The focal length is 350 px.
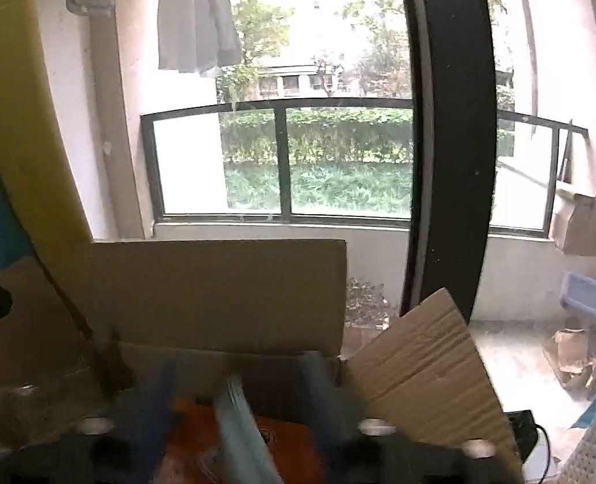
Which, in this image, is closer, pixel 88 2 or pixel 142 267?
pixel 142 267

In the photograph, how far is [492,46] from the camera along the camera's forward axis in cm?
24.3

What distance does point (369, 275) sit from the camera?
6.018 feet

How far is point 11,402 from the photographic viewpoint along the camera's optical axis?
0.662 ft

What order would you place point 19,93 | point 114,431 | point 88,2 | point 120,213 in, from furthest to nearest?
point 120,213
point 88,2
point 19,93
point 114,431

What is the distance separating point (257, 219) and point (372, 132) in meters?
0.765

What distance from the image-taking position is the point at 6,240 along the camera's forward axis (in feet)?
0.820

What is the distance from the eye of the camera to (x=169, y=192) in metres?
1.930

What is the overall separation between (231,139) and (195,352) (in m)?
1.593

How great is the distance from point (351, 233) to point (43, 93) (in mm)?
1623

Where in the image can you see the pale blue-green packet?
[252,460]

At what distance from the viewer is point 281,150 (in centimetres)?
174.4

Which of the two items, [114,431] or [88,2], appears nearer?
[114,431]

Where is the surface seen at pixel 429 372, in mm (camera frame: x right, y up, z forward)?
(89, -82, 210)

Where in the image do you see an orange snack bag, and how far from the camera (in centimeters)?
(194, 471), 22.7 centimeters

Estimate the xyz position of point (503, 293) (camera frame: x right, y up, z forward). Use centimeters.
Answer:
(119.9, -26.6, 177.8)

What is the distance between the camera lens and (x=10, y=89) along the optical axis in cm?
20.8

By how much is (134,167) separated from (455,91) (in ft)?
5.820

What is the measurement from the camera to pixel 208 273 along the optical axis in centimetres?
29.6
